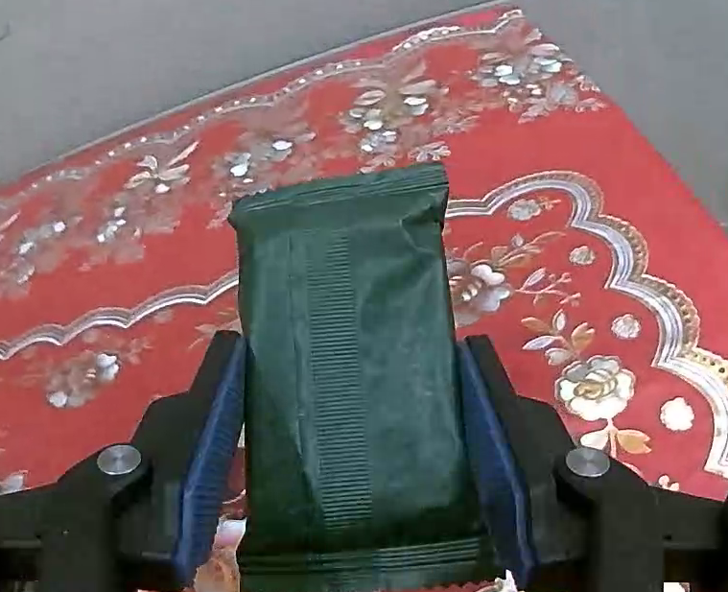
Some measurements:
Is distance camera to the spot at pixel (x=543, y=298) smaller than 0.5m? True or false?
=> True.
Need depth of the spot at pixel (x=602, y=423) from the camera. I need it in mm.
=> It's 184mm away.
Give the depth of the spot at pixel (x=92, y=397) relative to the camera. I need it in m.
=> It's roughly 0.276m from the lens.
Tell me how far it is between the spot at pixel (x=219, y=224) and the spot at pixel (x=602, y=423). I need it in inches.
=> Close to 10.4in.
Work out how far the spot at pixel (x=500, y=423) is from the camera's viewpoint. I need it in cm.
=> 9.5cm from the camera.
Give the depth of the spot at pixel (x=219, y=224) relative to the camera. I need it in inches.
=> About 14.4in.
